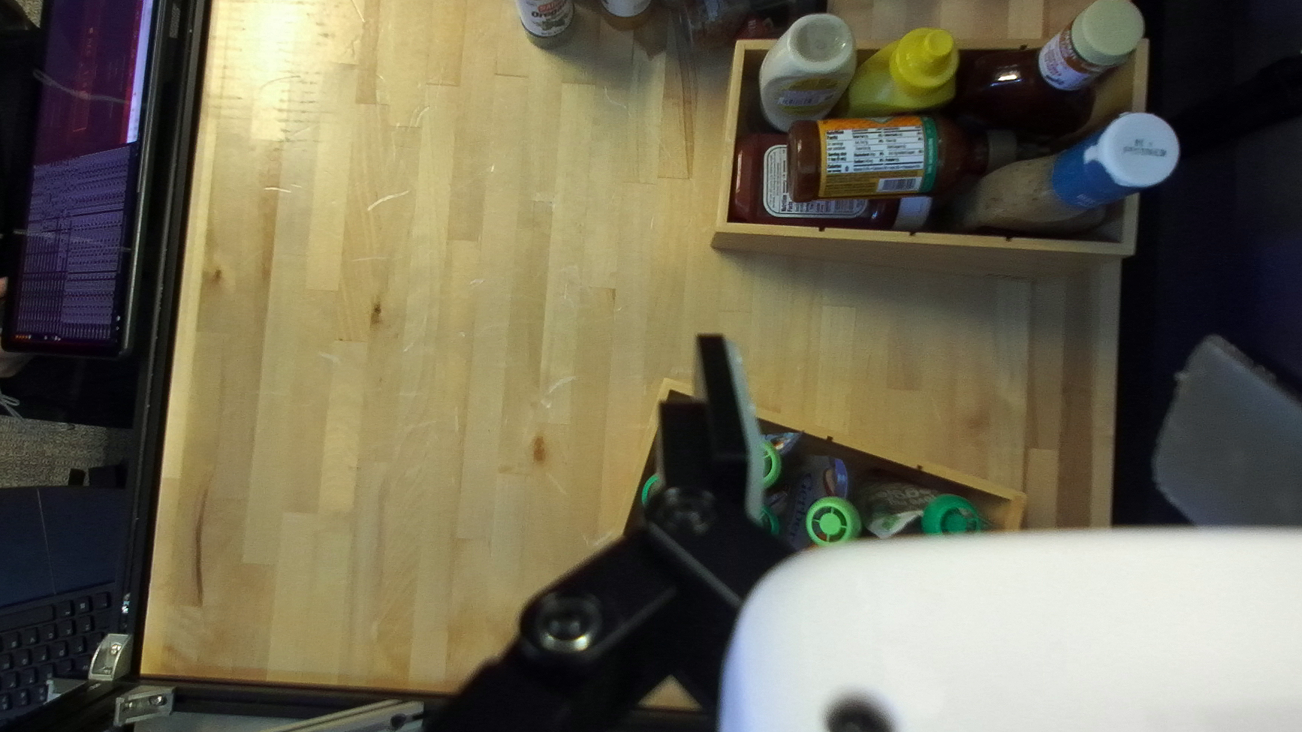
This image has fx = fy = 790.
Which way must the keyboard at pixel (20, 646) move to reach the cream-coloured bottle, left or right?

right

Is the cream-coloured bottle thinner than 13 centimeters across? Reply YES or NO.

YES

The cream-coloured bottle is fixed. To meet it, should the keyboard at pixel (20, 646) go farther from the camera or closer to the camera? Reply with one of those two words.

closer

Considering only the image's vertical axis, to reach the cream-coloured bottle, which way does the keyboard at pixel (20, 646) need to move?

up

